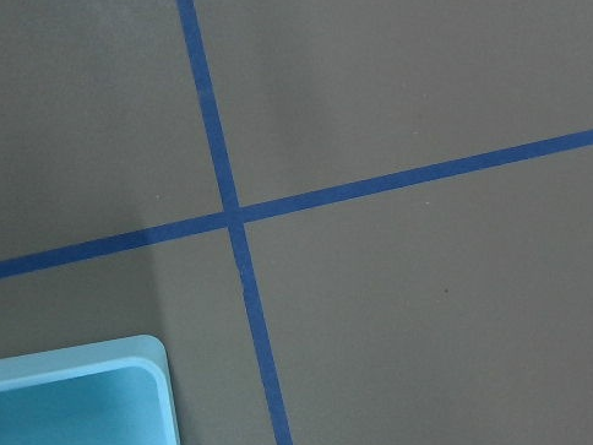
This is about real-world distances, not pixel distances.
The distance from the point at (304, 193) to the point at (143, 83) is 116 millimetres.
The camera is separated from the point at (179, 237) by 339 millimetres.
Relative to the camera, the point at (392, 172) sits at a depth of 360 millimetres.
The depth of the point at (592, 278) is 383 millimetres.
The z-distance from the camera to the point at (143, 83) is 335 millimetres.
In this image, the depth of the point at (304, 193) is roughly 351 millimetres.
Taking depth into account, the point at (392, 172) and the point at (592, 278) are 157 millimetres apart.
The point at (401, 400) is at a depth of 364 millimetres.
